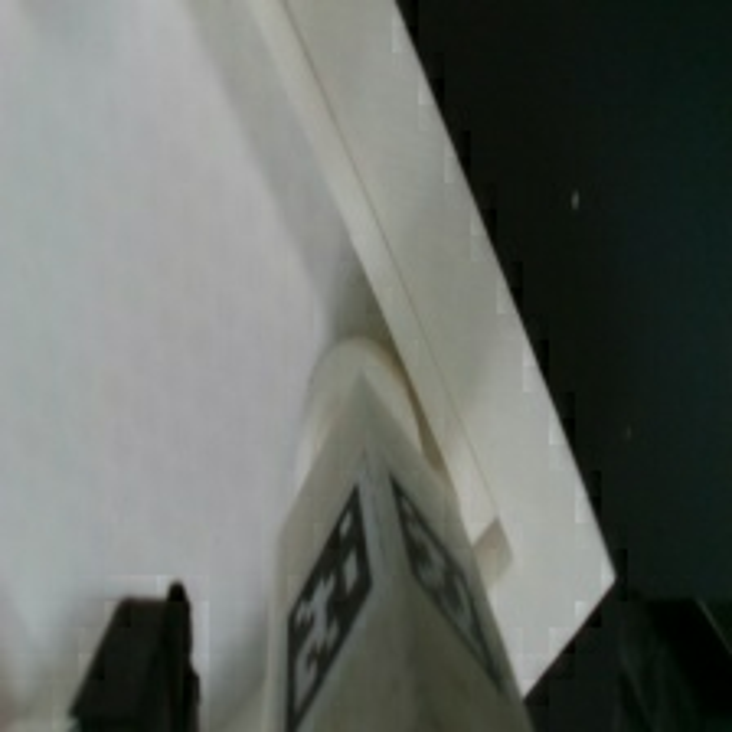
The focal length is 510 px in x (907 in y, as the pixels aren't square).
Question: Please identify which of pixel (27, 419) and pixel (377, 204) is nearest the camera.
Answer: pixel (377, 204)

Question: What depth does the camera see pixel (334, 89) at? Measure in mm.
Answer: 121

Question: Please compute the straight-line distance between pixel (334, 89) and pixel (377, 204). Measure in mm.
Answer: 18

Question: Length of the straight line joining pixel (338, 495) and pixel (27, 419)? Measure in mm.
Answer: 108

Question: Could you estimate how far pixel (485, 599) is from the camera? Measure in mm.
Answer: 100

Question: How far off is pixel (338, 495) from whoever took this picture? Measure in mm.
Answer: 102

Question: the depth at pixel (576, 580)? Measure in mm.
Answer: 136

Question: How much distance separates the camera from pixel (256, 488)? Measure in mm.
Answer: 158

